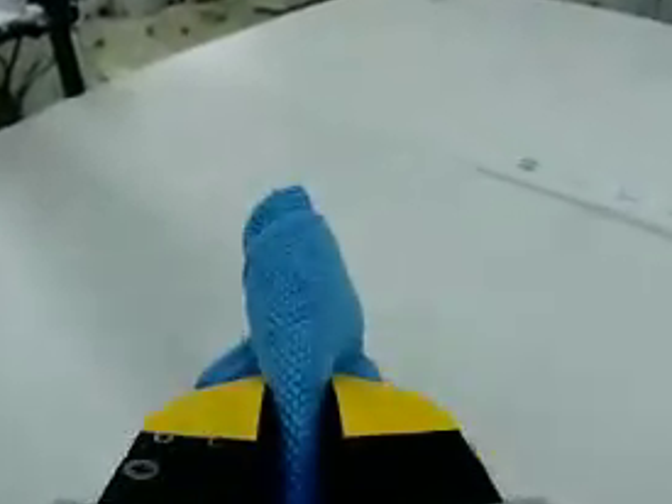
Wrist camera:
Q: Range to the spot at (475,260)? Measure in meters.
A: 0.304 m
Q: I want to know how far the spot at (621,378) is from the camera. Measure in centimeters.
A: 22.7 cm
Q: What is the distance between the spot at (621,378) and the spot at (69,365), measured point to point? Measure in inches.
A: 11.2 in
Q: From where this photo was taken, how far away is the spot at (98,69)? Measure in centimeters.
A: 281.9 cm
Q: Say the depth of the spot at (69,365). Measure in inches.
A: 9.8 in
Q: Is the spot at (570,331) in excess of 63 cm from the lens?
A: No
